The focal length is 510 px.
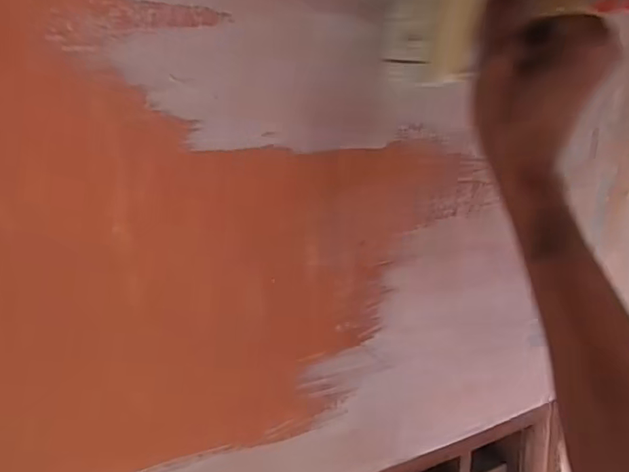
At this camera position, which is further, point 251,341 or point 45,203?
point 251,341

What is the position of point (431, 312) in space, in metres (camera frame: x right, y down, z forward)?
(0.105, 0.069, 0.454)

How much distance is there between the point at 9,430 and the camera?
0.994 ft

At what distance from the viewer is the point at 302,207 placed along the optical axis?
0.375 m

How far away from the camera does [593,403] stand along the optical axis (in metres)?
0.256

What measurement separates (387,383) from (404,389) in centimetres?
2.1

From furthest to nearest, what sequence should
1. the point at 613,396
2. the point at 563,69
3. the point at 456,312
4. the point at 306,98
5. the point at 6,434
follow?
1. the point at 456,312
2. the point at 306,98
3. the point at 6,434
4. the point at 563,69
5. the point at 613,396

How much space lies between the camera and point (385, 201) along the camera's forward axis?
415 mm

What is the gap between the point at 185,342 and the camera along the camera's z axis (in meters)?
0.353

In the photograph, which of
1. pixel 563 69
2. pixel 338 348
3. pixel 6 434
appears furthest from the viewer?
pixel 338 348

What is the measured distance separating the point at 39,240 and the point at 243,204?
12.7 cm

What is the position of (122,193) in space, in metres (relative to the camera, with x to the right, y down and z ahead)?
(-0.118, -0.025, 0.318)

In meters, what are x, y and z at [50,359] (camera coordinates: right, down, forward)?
(-0.163, 0.077, 0.310)

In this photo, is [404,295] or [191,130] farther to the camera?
[404,295]

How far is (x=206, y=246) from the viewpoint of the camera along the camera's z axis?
0.347m

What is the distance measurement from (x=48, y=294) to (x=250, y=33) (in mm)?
204

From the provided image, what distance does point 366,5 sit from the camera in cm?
37.9

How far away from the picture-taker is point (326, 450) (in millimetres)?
422

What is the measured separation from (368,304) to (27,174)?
25.8 cm

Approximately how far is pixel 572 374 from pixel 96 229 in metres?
0.285

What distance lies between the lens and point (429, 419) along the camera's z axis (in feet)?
1.554

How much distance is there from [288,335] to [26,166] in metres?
0.208

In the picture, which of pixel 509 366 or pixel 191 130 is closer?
pixel 191 130
